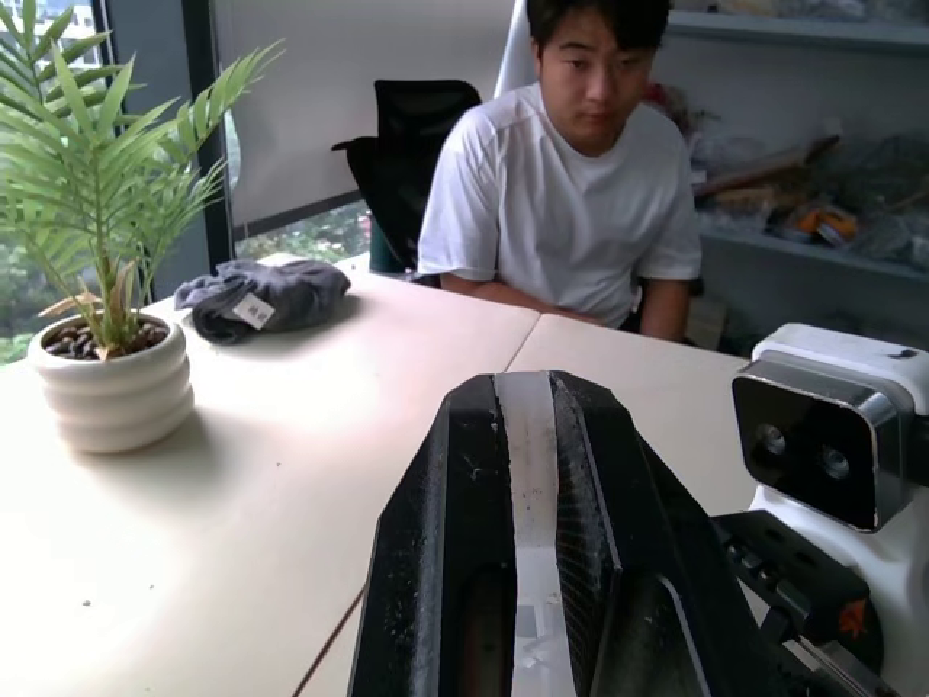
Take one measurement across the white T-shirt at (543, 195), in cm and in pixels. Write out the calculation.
Real span ≈ 46.1 cm
Endpoints: (437, 170), (696, 232)
Apparent span = sqrt((696 - 437)^2 + (232 - 170)^2) = 266 px
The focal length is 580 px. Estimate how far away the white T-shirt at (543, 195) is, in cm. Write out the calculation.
Depth = focal length * real span / apparent span = 580 * 46.1 / 266 = 100.5 cm
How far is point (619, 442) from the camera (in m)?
0.073
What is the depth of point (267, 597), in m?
0.309
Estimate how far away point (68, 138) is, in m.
0.296
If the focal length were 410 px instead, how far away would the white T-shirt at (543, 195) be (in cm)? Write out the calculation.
Depth = focal length * real span / apparent span = 410 * 46.1 / 266 = 71.1 cm
